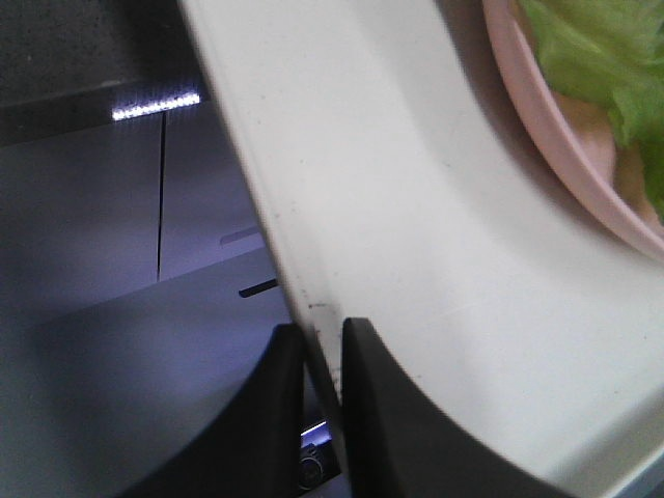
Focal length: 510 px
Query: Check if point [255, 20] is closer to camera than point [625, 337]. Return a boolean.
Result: true
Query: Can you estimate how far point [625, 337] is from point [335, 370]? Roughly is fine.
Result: about 110 mm
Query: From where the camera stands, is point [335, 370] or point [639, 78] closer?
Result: point [335, 370]
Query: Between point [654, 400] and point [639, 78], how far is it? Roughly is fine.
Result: about 109 mm
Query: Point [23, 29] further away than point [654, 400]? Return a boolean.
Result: true
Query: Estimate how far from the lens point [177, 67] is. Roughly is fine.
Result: about 253 mm
